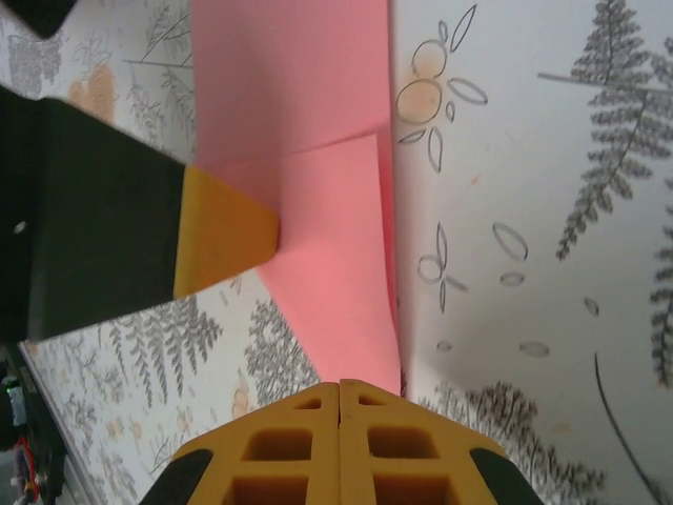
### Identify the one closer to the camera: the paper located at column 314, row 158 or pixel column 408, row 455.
Pixel column 408, row 455

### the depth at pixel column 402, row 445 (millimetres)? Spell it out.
Seventy-three millimetres

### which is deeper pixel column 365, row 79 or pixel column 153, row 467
Pixel column 153, row 467

